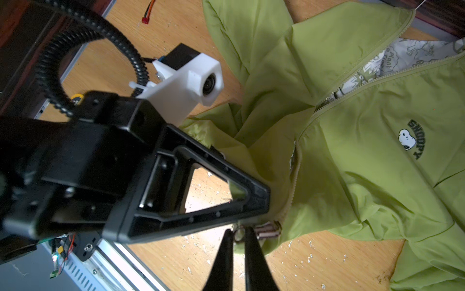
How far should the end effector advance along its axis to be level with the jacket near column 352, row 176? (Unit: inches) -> About 6.6 inches
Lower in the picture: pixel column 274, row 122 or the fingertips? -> The fingertips
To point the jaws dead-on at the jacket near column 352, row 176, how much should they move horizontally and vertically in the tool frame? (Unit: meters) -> 0.207 meters right / 0.090 meters down
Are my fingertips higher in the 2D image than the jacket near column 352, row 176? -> No
